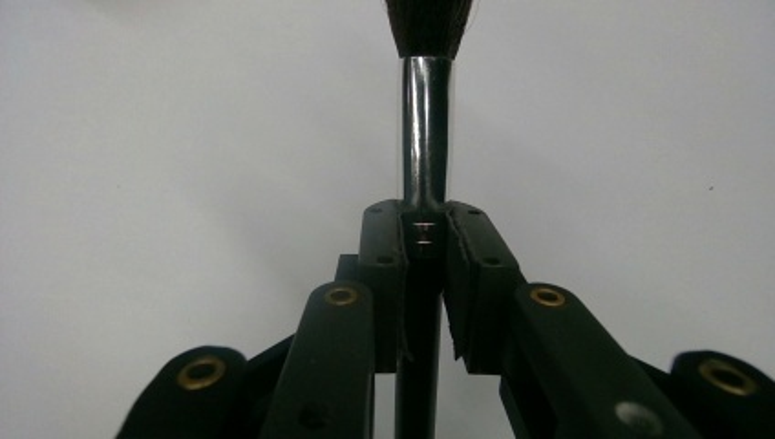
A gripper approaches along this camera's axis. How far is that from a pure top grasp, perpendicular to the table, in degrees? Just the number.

22

